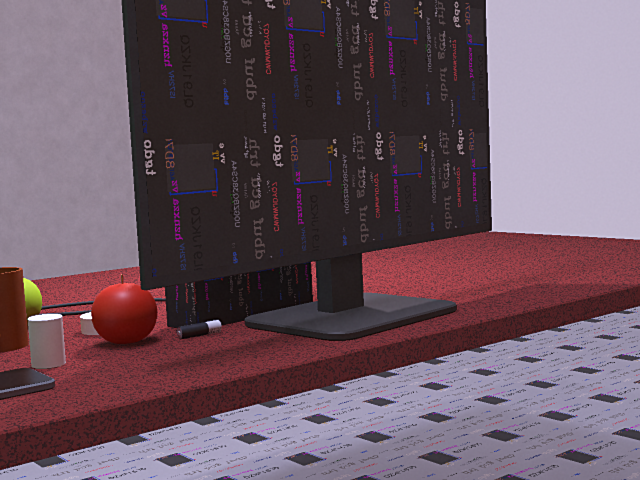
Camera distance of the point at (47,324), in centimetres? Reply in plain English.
Roughly 89.5 centimeters from the viewpoint.

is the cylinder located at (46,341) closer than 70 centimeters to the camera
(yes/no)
No.

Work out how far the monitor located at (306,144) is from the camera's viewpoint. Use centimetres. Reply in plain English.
It's roughly 101.6 centimeters from the lens.

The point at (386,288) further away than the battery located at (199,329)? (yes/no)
Yes.

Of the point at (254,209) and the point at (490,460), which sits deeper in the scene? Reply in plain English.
The point at (490,460) is deeper.

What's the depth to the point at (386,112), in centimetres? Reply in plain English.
The depth is 111.2 centimeters.

